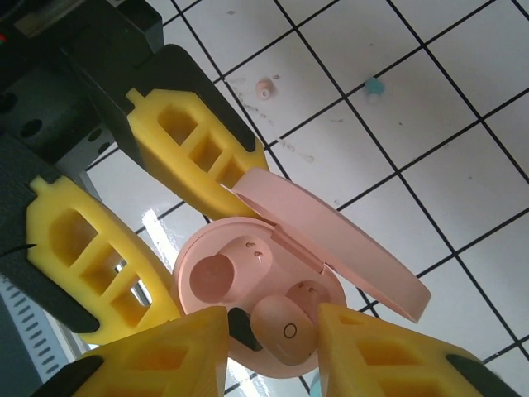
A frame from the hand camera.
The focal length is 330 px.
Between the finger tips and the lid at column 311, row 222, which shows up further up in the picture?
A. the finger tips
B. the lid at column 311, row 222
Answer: B.
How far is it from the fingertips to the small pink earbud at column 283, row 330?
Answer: 0.4 cm
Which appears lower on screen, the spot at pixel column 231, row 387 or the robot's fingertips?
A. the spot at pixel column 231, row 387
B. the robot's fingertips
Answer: A.
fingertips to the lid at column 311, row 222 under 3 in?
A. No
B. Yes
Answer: B.
